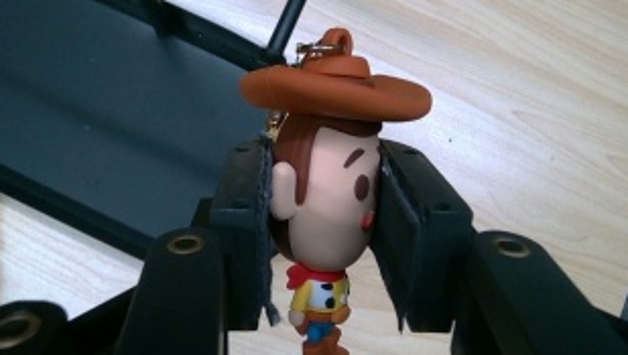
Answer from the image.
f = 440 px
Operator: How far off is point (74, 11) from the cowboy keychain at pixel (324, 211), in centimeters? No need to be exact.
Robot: I'd say 29 centimeters.
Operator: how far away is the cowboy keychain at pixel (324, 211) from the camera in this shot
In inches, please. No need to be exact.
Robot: 4 inches.
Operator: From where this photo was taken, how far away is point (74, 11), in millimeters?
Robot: Roughly 295 millimeters from the viewpoint.
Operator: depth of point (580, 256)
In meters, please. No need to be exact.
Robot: Approximately 0.32 meters.
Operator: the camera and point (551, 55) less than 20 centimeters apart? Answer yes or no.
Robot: No
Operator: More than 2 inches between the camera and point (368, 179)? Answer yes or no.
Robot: Yes
